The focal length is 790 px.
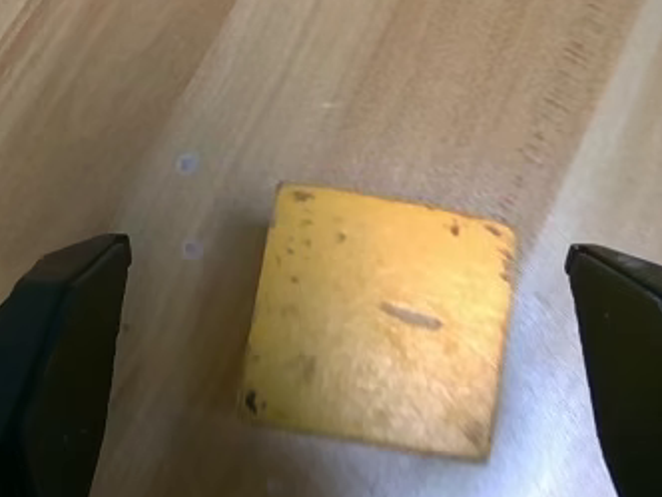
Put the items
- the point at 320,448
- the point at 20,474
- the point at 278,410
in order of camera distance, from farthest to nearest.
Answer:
1. the point at 320,448
2. the point at 278,410
3. the point at 20,474

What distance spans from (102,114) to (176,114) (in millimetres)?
15

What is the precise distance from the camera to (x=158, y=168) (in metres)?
0.16

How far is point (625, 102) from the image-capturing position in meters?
0.17

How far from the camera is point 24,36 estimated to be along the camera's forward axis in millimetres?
163

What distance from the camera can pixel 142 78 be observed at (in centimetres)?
16.4

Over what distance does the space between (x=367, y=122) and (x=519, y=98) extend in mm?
33

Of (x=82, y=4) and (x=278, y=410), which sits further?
(x=82, y=4)

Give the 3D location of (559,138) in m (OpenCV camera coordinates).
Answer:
(0.048, -0.023, 0.168)

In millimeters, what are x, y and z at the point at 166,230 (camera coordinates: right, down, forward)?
(-33, -4, 159)

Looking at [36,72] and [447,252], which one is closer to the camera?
[447,252]

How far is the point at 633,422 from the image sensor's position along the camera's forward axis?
0.10m

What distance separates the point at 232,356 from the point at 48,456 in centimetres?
7.3

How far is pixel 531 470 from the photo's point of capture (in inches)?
6.11

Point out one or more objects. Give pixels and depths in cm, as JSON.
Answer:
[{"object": "yellow block", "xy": [381, 320], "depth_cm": 12.0}]

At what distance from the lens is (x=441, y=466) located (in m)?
0.15

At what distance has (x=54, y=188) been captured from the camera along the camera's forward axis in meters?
0.16
